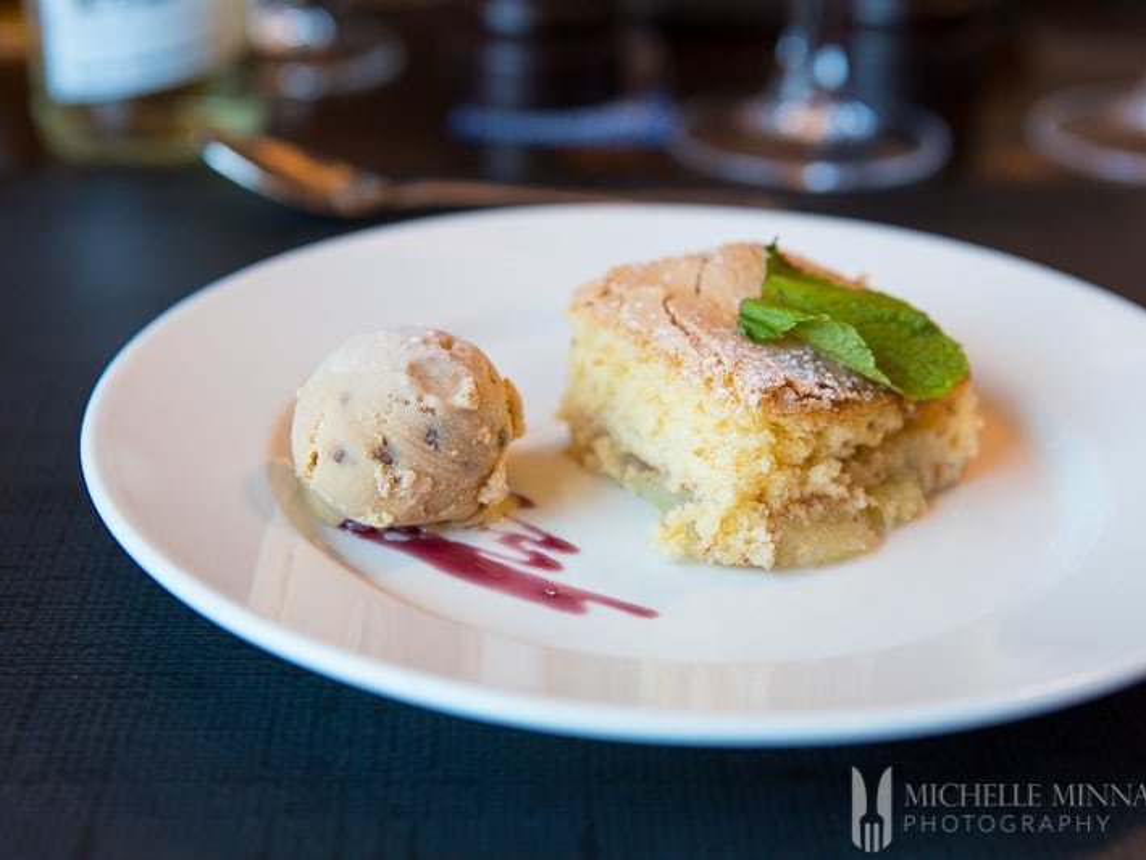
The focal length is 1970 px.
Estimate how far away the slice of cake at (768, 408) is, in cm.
39.2
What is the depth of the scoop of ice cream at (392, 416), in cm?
37.9
